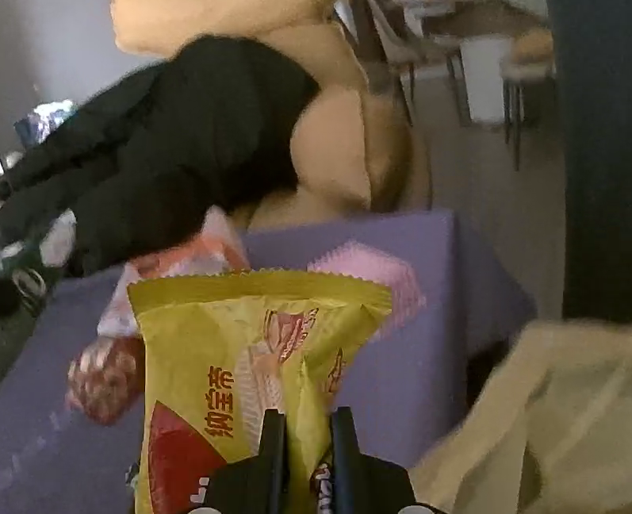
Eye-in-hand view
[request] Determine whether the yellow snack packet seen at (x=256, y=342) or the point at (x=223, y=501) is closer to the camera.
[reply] The point at (x=223, y=501)
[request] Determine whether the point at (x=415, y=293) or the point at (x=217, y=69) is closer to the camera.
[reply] The point at (x=415, y=293)
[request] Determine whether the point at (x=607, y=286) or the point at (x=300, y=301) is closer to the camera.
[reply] The point at (x=300, y=301)
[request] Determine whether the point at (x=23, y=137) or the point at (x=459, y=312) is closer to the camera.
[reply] The point at (x=459, y=312)
